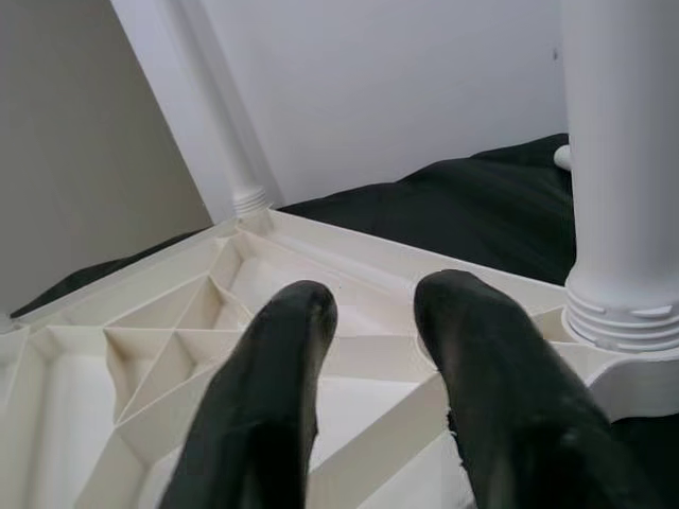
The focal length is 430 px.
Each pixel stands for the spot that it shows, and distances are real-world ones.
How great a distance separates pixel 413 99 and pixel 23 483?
51.2 cm

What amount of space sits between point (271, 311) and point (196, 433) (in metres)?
0.025

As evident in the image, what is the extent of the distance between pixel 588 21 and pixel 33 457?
1.141 ft

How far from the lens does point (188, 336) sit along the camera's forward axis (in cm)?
30.9

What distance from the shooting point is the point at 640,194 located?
0.469 feet

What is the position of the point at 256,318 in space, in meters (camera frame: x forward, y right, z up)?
(0.081, -0.016, -0.013)

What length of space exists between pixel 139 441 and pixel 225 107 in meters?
0.407

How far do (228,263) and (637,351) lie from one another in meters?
0.368

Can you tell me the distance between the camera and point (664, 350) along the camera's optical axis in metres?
0.160

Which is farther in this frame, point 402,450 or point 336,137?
point 336,137

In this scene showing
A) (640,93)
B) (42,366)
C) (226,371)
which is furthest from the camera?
(42,366)

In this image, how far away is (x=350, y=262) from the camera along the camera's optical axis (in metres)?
0.360

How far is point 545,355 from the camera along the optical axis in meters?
0.068

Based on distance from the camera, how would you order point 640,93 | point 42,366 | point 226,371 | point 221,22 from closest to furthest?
point 226,371, point 640,93, point 42,366, point 221,22

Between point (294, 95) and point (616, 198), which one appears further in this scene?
point (294, 95)

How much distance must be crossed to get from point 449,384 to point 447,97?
0.505 meters

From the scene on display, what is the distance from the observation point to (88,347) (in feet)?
1.202

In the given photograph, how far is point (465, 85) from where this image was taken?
0.515 m

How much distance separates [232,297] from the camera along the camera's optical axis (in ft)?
1.202

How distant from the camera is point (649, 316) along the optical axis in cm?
15.9

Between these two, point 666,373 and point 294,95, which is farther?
point 294,95

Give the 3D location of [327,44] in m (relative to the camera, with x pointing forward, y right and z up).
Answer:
(0.537, -0.015, 0.260)

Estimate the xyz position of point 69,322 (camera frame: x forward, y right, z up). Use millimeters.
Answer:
(426, -270, -73)
